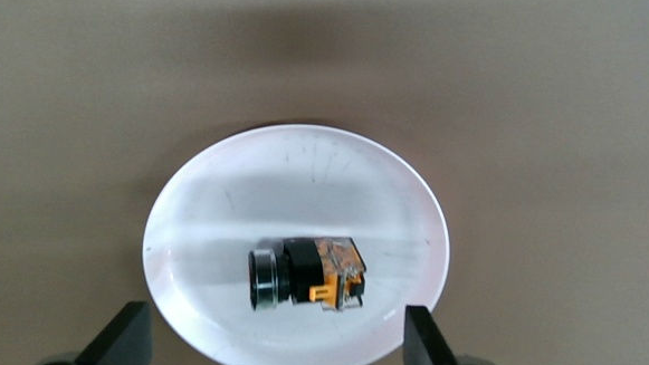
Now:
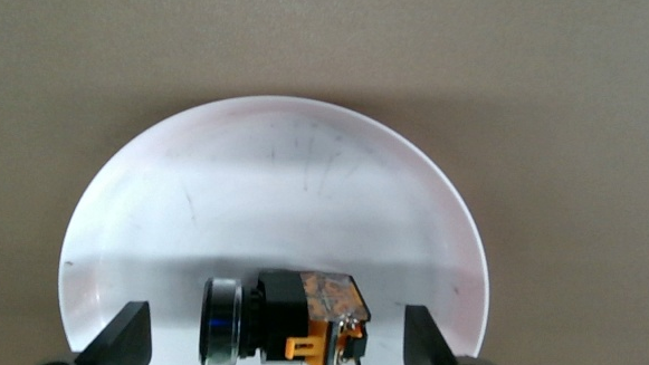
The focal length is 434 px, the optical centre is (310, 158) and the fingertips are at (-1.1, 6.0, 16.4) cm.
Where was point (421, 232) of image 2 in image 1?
[400, 204]
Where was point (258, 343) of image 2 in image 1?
[290, 291]
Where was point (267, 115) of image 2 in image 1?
[281, 133]
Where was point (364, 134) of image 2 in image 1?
[354, 141]
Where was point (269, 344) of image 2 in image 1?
[298, 293]
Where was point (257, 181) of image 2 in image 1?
[277, 177]
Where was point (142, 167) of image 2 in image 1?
[192, 177]
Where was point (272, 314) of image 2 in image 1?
[298, 273]
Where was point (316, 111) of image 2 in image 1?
[317, 129]
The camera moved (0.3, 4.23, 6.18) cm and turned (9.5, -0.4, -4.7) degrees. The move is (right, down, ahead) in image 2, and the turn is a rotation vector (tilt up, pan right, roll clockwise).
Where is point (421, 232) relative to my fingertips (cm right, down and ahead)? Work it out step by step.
Match in image 1: (400, 204)
Lens distortion: small
With the camera's turn undone = (400, 204) rotated by (-9.5, 0.4, 4.7) degrees = (399, 287)
Disparity in y = 287 - 232 = 55 px
Pixels from centre = 287 - 158 = 129 px
Depth = (focal length × move down - pixels from centre × move ahead) / disparity = (434 × 4.23 - 129 × 6.18) / 55 = (1835.82 - 797.22) / 55 = 1038.6 / 55 = 18.9 cm
Right of the camera = (x - centre x) × depth / focal length = (421 - 310) × 18.9 / 434 = 4.8 cm
Down from the camera = (y - centre y) × depth / focal length = (232 - 158) × 18.9 / 434 = 3.2 cm
Offset = (right, down, depth) - fingertips = (4.8, 3.2, 18.9) - (-1.1, 6.0, 16.4) = (5.9, -2.8, 2.5) cm
Between the fingers? no
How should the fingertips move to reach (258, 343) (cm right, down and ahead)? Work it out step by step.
Match in image 1: (290, 291)
Lens distortion: small
With the camera's turn undone = (290, 291) rotated by (-9.5, 0.4, 4.7) degrees = (277, 372)
Disparity in y = 372 - 343 = 29 px
Pixels from centre = 372 - 158 = 214 px
Depth = (focal length × move down - pixels from centre × move ahead) / disparity = (434 × 4.23 - 214 × 6.18) / 29 = (1835.82 - 1322.52) / 29 = 513.3 / 29 = 17.7 cm
Right of the camera = (x - centre x) × depth / focal length = (258 - 310) × 17.7 / 434 = -2.1 cm
Down from the camera = (y - centre y) × depth / focal length = (343 - 158) × 17.7 / 434 = 7.5 cm
Offset = (right, down, depth) - fingertips = (-2.1, 7.5, 17.7) - (-1.1, 6.0, 16.4) = (-1.0, 1.5, 1.3) cm
Between the fingers? no
